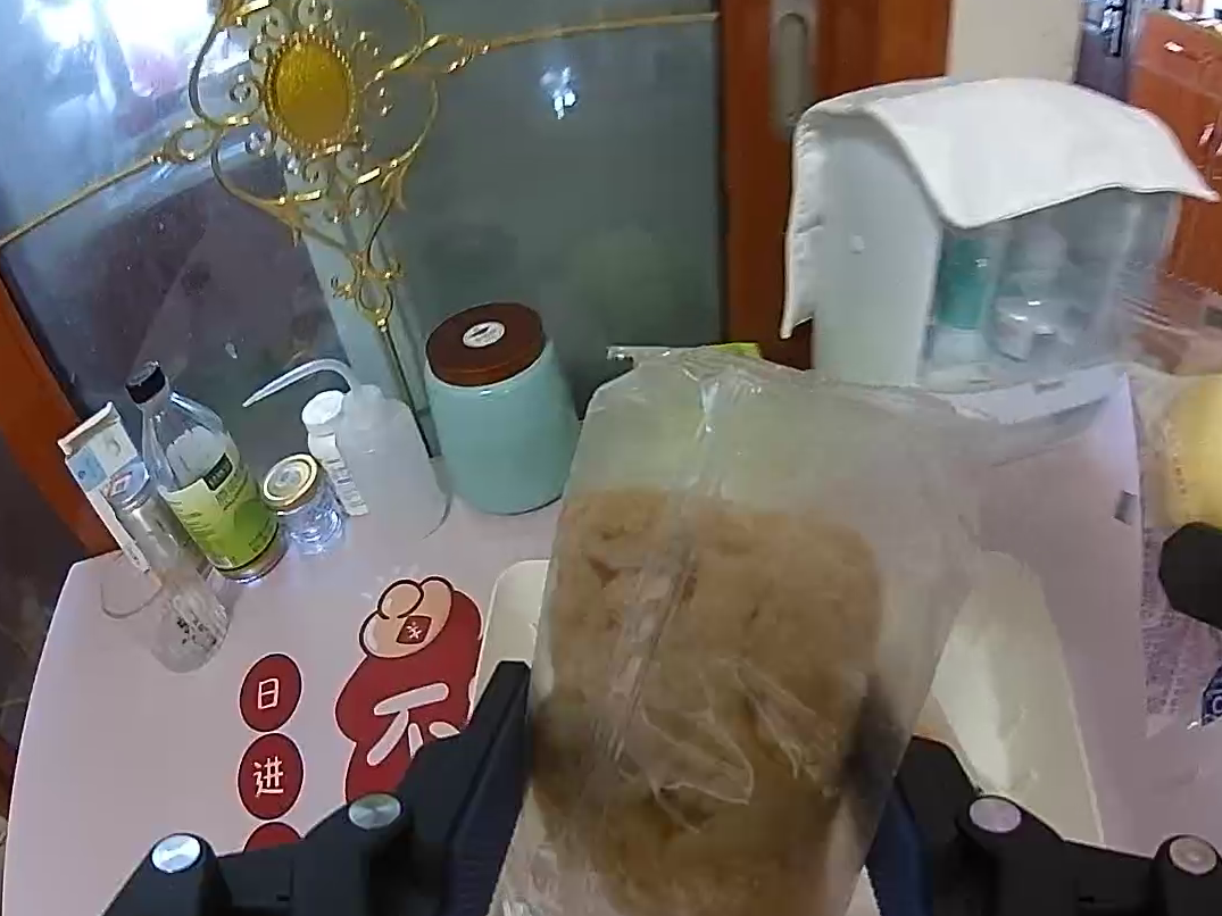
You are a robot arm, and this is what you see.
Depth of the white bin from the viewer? 313 mm
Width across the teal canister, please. 103 mm
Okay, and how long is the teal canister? 162 mm
